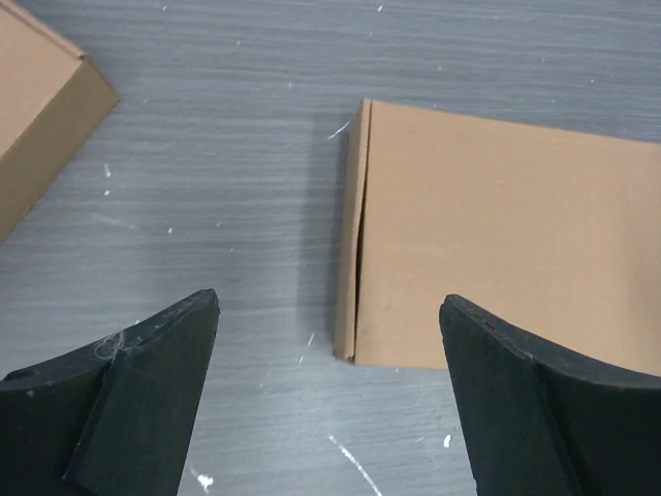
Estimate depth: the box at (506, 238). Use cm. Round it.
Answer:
It's roughly 28 cm from the lens.
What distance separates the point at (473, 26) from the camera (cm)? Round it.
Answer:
37 cm.
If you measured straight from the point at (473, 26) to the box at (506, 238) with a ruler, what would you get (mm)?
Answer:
About 218 mm apart.
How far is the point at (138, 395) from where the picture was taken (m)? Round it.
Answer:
Approximately 0.09 m.
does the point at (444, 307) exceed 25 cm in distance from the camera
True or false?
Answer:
False
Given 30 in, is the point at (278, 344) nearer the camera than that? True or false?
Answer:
True
